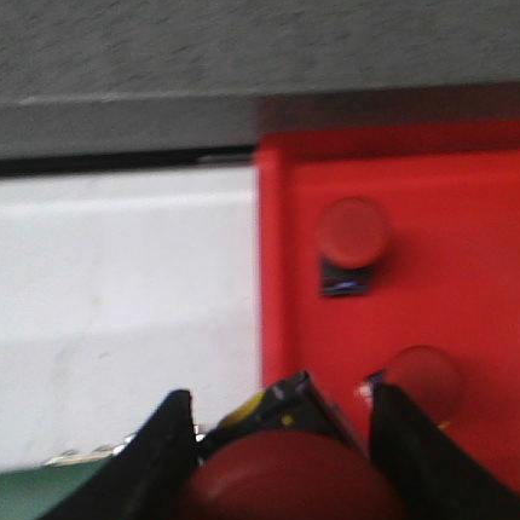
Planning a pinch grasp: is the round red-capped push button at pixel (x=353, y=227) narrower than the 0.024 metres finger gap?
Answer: No
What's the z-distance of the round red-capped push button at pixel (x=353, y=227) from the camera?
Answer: About 0.300 metres
